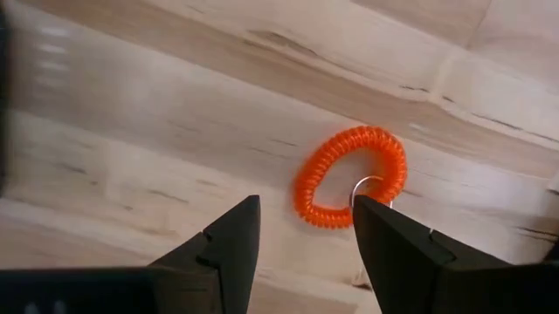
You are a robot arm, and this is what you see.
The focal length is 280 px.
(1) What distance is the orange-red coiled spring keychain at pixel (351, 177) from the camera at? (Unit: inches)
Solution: Roughly 5.5 in.
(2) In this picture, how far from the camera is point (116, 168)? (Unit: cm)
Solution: Roughly 13.3 cm.
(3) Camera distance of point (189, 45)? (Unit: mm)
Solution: Roughly 118 mm.
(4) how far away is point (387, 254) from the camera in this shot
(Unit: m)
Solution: Roughly 0.079 m.
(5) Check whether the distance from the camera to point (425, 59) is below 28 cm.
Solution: Yes.
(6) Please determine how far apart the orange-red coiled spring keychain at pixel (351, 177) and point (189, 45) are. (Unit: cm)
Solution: Roughly 9.4 cm.
